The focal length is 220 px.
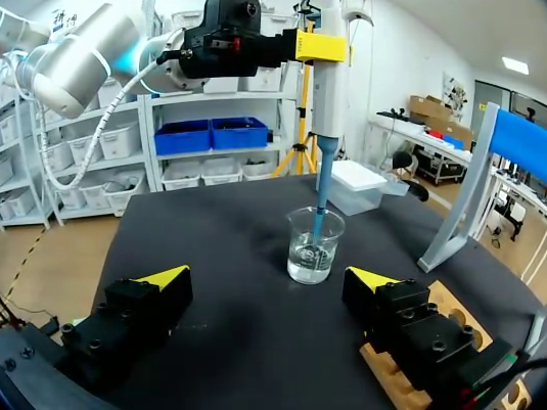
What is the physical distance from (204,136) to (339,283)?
1.42 meters

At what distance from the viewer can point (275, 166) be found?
2.19m

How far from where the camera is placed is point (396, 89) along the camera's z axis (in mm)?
2354

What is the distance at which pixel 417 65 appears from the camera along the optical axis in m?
2.25

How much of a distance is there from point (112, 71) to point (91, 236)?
1.74 m

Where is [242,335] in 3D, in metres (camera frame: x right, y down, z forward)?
(-0.032, 0.140, 0.198)

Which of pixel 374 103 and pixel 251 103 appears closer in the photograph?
pixel 251 103

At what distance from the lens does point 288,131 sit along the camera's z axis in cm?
208.5

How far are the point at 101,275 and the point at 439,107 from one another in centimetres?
385.2

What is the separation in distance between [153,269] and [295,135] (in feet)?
5.24

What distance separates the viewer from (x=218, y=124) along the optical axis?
5.878ft

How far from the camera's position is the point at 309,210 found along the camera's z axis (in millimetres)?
270

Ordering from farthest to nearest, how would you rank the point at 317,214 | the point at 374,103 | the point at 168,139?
the point at 374,103, the point at 168,139, the point at 317,214

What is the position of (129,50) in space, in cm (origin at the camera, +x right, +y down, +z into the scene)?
(-21.1, -22.2, 20.0)

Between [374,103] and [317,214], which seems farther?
[374,103]

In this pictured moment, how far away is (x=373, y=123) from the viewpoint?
2.06 m

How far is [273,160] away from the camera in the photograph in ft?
7.15
